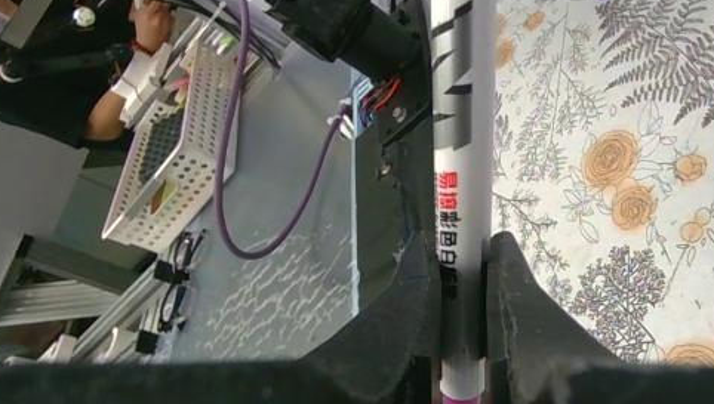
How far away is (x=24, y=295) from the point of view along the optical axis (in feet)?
8.275

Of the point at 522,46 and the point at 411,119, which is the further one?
the point at 411,119

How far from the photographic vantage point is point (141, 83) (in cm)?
155.4

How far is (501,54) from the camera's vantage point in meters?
0.519

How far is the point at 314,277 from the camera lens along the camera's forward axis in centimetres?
60.0

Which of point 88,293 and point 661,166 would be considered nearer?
point 661,166

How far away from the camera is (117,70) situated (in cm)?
158.3

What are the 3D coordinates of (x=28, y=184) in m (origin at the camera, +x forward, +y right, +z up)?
(2.394, -1.097, 0.067)

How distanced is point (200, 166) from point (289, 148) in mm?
156

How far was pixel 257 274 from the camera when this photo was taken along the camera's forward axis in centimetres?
70.7

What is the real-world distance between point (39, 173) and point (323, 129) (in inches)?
78.18

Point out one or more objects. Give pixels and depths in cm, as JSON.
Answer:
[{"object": "white pen", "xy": [458, 141], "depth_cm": 10.6}]

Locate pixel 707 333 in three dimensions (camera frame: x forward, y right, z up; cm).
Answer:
(28.1, 16.4, -6.3)

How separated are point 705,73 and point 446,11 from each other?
313 millimetres

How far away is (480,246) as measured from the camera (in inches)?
4.55

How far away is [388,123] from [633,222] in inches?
11.83

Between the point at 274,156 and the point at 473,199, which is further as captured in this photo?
the point at 274,156

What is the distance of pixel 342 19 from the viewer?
0.564 metres
